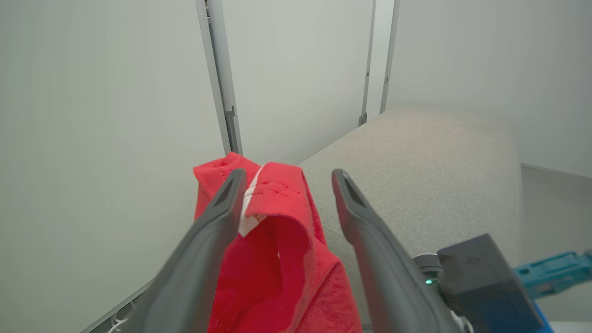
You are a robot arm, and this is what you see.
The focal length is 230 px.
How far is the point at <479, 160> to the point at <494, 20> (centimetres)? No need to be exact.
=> approx 87cm
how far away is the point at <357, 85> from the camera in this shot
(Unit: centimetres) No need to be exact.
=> It's roughly 141cm from the lens.
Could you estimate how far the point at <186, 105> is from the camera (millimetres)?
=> It's roughly 615mm from the lens.
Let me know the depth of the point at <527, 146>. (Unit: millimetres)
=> Maybe 1116mm.
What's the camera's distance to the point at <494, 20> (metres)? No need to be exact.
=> Roughly 1.01m.
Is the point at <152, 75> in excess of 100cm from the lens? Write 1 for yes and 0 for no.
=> 0
